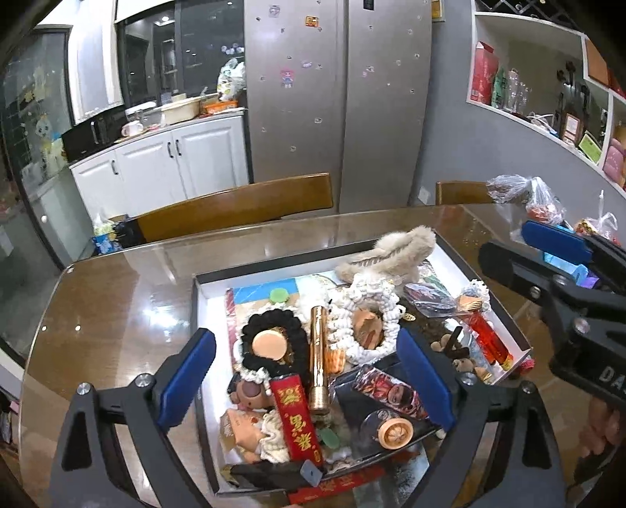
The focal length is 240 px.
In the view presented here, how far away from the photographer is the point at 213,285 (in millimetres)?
250

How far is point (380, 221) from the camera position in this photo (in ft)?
1.26

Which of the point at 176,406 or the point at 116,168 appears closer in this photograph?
the point at 176,406

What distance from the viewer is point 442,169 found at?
1.06 meters

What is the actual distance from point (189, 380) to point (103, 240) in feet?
5.96

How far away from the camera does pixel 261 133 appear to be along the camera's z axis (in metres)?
0.95

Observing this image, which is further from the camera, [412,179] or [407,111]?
[412,179]

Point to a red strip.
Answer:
(337,489)

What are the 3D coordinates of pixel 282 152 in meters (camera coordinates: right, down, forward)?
(-0.114, -0.505, 1.033)

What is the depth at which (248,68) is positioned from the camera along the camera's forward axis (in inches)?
28.46

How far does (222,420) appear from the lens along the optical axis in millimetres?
149

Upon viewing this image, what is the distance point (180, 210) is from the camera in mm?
417

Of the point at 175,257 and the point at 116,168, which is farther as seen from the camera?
the point at 116,168

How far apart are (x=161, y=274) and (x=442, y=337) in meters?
0.34

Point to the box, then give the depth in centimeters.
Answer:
(220, 326), 23.5 centimeters

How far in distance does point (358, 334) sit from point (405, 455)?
0.12 metres

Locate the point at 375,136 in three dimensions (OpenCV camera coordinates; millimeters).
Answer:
(344, -625, 1049)

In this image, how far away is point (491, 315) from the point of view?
21.2cm

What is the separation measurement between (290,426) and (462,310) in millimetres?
181

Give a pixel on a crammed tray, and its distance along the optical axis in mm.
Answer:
[204,313], 237 mm
